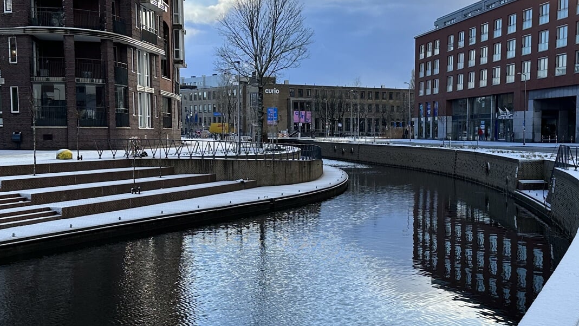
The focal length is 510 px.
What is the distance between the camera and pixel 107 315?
9.71 meters

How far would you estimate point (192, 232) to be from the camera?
675 inches

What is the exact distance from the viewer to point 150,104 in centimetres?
3642

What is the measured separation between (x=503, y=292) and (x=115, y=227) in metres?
11.2

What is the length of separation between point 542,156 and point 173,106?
28.7m

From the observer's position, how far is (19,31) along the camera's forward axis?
29356 mm

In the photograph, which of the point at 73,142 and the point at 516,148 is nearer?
the point at 73,142

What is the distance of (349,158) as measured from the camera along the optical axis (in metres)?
56.5

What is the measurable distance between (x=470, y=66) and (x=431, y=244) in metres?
63.5

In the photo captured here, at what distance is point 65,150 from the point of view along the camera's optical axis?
80.0ft

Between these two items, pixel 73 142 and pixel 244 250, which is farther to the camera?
pixel 73 142

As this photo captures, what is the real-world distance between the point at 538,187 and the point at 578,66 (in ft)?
111

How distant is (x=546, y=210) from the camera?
20.7m

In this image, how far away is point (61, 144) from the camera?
98.4ft

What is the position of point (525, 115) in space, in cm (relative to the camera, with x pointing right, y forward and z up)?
(2906, 6046, 585)

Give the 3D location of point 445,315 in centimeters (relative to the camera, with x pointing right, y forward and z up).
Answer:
(290, 944, -279)

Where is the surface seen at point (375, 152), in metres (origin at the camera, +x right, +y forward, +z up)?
(8.88, 51.61, 1.15)

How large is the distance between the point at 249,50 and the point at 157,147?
40.0 ft

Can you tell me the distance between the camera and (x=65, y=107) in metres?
30.1

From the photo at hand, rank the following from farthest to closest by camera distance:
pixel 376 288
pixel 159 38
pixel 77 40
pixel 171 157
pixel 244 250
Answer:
pixel 159 38 > pixel 77 40 > pixel 171 157 > pixel 244 250 > pixel 376 288

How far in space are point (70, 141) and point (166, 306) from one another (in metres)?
22.5

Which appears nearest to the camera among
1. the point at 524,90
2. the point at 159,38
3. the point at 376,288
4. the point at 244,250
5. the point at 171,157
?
the point at 376,288

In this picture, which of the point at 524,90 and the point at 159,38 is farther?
the point at 524,90
